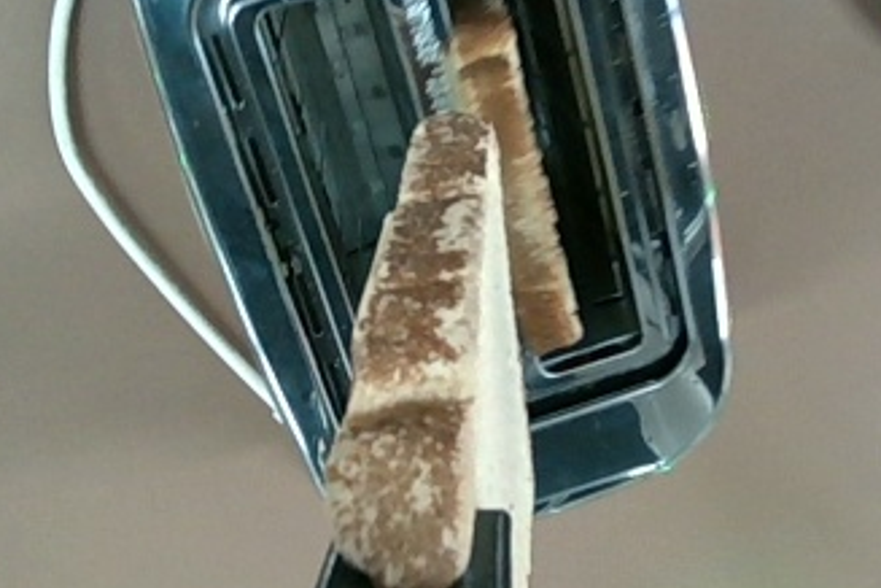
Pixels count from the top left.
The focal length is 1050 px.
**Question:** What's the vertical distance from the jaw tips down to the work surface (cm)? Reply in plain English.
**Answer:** I'd estimate 34.0 centimetres.

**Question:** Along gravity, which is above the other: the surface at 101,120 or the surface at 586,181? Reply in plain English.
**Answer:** It's the surface at 586,181.

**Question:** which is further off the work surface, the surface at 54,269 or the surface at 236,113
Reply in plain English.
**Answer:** The surface at 236,113 is higher.

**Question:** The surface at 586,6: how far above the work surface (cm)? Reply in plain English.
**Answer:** Its height is 17.9 centimetres.

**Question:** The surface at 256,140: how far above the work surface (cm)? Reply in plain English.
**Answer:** Its height is 18.0 centimetres.

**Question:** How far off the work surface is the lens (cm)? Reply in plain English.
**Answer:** It's 47.5 centimetres up.

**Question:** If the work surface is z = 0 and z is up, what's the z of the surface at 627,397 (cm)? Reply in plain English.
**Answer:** Its height is 18.1 centimetres.

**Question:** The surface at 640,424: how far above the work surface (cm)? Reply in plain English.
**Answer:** Its height is 18.2 centimetres.

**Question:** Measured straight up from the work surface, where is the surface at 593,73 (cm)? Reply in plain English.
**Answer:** It's 17.8 centimetres up.

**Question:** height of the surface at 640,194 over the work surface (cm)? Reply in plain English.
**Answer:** Its height is 17.9 centimetres.

